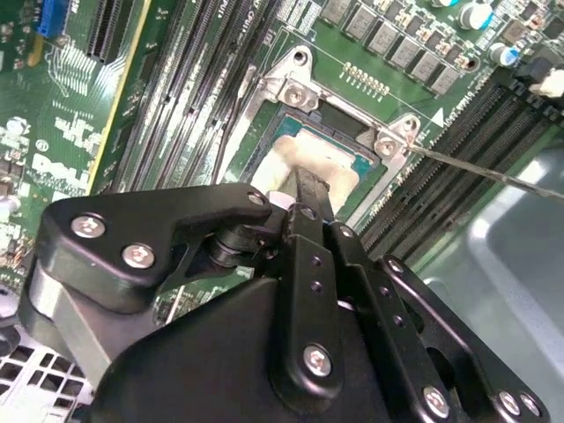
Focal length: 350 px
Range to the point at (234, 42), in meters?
0.134 m

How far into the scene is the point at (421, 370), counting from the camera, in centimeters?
7.5 cm

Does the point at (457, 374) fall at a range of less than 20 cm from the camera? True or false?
true

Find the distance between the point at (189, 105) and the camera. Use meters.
0.147 m

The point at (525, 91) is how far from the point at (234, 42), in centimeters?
11.4 cm

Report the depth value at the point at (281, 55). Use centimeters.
13.7 cm

